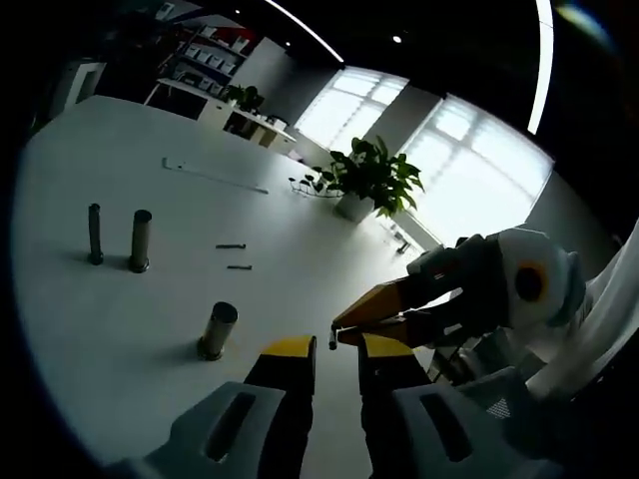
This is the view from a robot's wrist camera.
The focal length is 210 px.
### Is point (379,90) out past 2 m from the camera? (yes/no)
yes

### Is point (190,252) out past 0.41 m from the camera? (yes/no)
no

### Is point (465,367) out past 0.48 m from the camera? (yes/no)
yes

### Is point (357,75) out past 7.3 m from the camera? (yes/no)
no

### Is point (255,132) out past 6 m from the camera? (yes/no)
no

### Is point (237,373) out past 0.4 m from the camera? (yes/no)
no

